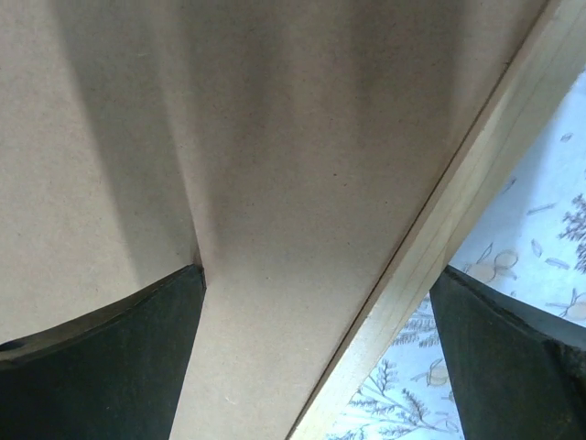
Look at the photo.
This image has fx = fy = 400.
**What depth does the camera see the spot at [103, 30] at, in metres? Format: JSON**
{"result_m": 0.112}

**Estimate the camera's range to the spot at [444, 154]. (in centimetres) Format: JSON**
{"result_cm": 11.7}

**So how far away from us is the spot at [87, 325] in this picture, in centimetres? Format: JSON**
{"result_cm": 9.0}

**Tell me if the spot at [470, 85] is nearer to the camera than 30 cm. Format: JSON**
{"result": true}

